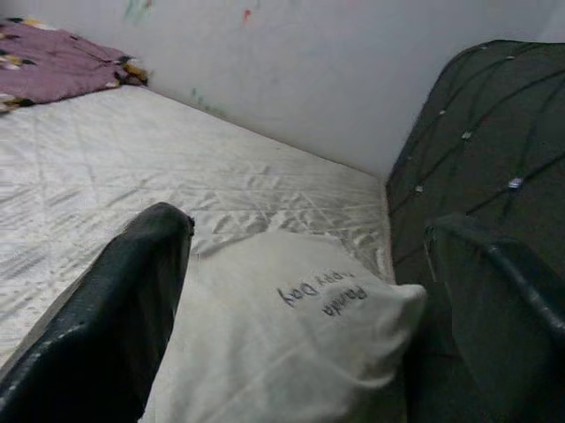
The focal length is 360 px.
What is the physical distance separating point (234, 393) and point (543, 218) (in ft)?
1.214

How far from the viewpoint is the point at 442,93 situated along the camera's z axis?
988 mm

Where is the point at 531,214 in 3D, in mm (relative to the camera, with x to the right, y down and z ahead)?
(290, 7, 417)

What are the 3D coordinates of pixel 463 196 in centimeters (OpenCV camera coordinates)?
(31.2, -2.0, 61.6)

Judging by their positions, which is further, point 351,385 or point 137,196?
point 137,196

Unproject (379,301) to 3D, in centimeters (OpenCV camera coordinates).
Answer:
(13.1, 12.6, 48.3)

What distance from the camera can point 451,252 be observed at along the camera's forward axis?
0.090 m

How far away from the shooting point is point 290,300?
0.419m

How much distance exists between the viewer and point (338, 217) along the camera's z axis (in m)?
0.989

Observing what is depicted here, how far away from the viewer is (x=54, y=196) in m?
0.708

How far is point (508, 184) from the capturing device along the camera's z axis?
1.608 feet

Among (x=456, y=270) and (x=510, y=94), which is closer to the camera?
(x=456, y=270)

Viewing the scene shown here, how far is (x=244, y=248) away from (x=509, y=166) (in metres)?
0.392

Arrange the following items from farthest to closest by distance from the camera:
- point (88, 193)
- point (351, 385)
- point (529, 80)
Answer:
1. point (88, 193)
2. point (529, 80)
3. point (351, 385)

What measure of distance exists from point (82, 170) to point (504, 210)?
82.1 centimetres

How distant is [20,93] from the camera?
99.3 centimetres

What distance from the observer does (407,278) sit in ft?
2.352

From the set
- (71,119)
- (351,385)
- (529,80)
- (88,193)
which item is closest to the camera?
(351,385)

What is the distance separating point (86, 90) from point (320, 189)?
836mm

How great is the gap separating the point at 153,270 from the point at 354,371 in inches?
15.00

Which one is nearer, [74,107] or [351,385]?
[351,385]

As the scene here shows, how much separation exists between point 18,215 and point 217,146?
2.002 ft

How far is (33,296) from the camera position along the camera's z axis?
1.676ft
